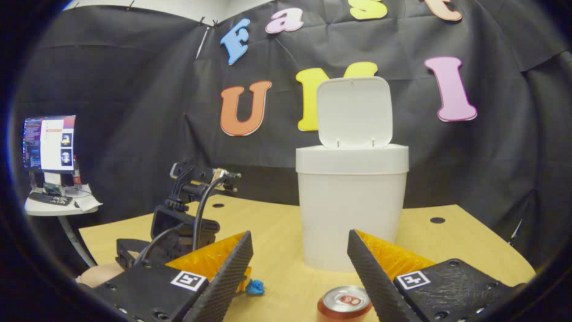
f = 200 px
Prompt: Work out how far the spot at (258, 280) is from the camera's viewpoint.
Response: 33.2 cm

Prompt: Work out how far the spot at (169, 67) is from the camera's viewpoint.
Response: 86.1 cm

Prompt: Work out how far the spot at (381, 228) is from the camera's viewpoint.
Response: 28.6 cm

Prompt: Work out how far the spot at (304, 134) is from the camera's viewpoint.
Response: 78.4 cm

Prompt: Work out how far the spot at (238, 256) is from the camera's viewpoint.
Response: 11.5 cm

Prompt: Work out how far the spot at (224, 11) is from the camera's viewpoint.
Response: 110.2 cm

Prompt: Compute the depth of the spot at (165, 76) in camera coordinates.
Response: 85.1 cm

